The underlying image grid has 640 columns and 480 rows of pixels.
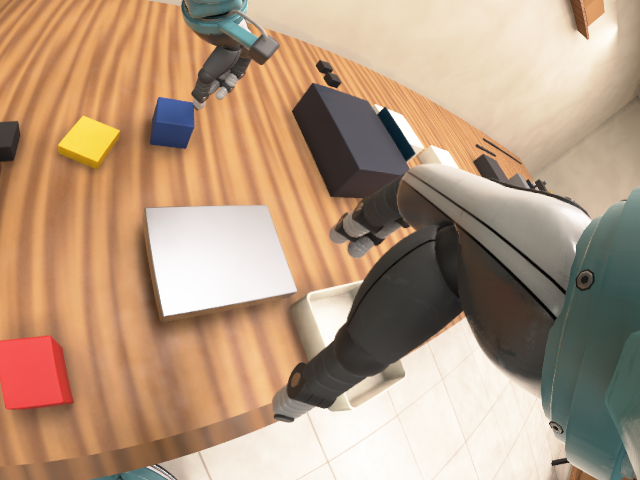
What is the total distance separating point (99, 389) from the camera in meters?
0.236

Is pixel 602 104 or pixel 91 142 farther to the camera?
pixel 602 104

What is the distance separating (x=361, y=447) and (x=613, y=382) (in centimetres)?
156.5

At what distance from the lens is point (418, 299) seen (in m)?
0.082

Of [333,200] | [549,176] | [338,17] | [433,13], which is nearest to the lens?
[333,200]

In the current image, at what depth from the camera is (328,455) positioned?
1146mm

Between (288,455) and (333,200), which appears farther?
(288,455)

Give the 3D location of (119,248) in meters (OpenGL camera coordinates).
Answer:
(-0.240, -0.010, -0.320)

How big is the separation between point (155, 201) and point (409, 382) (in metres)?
1.680

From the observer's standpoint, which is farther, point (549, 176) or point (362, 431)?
point (549, 176)

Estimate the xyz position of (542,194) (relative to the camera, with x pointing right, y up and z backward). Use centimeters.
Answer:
(6.0, 1.2, -6.8)

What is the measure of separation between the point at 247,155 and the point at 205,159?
8.2 centimetres

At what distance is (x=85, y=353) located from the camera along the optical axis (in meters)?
0.244

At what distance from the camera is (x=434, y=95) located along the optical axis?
1562 mm

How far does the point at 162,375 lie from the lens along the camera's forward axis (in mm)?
284

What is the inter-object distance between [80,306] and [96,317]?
22 mm

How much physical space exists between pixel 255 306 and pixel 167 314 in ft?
0.432

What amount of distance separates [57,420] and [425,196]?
14.29 inches

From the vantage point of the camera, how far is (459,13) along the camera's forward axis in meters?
1.027

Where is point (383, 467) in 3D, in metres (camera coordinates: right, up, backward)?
(0.316, -1.131, -1.242)

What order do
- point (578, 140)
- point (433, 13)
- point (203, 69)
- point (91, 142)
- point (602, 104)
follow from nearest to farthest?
point (203, 69) < point (91, 142) < point (433, 13) < point (602, 104) < point (578, 140)

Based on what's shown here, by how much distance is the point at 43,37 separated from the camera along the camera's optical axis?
13.88 inches

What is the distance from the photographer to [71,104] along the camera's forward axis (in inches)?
13.80
